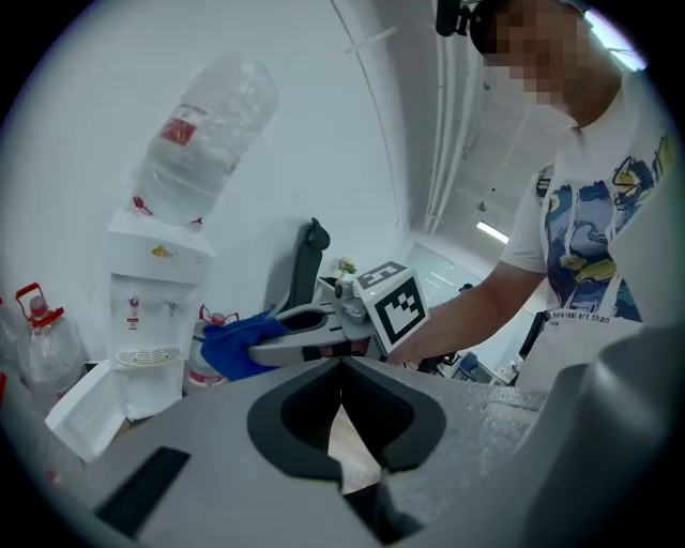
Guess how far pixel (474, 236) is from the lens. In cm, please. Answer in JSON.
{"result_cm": 280}
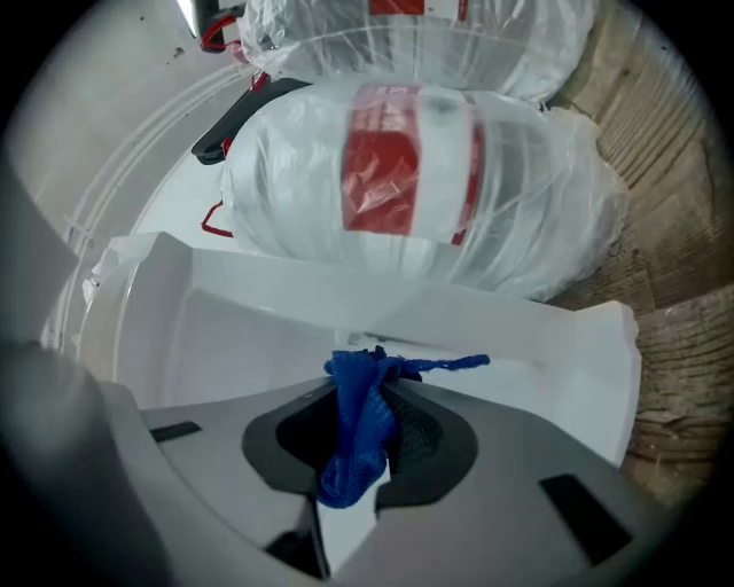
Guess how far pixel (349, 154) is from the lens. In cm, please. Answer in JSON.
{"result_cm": 11}
